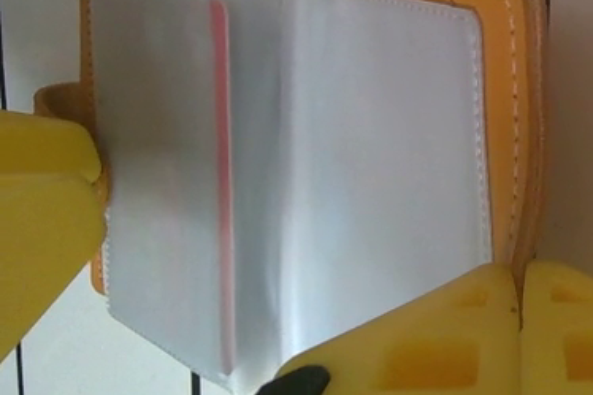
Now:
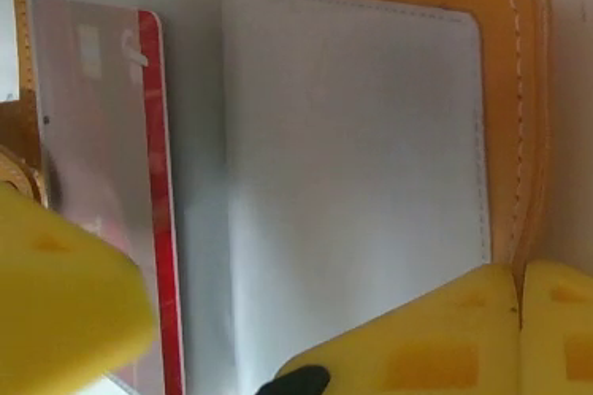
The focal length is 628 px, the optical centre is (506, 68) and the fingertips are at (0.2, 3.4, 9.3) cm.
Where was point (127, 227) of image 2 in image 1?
[186, 202]
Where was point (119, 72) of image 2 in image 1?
[184, 57]
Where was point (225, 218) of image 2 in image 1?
[273, 203]
